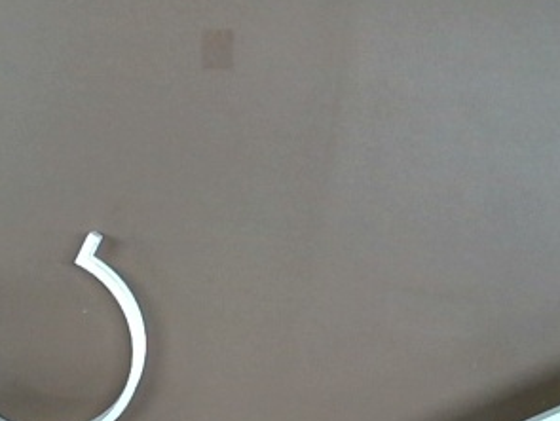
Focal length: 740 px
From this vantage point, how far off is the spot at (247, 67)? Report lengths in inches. approximately 22.0 in
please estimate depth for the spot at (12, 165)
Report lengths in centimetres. approximately 54.8 cm
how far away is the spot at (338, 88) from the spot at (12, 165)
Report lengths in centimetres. approximately 25.4 cm
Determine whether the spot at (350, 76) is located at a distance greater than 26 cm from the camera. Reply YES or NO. YES
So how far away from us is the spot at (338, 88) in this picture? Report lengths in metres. approximately 0.564 m
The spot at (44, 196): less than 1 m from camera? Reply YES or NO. YES
